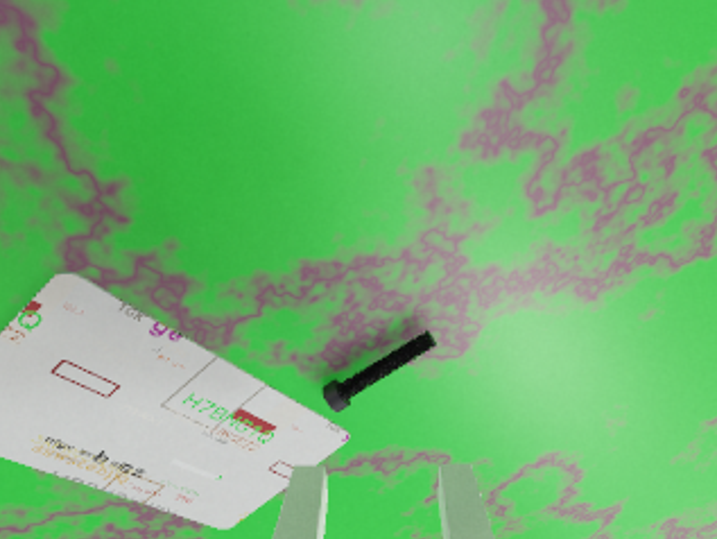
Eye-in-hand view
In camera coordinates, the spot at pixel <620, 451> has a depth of 20 cm.
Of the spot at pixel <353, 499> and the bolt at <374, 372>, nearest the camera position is the bolt at <374, 372>.
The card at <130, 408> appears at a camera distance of 14 cm.
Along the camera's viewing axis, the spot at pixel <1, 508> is 15 cm out.
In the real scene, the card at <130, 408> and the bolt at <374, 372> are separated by 6 cm, point to point.
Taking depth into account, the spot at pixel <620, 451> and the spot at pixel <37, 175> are 20 cm apart.
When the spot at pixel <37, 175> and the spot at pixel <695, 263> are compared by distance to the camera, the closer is the spot at pixel <37, 175>.
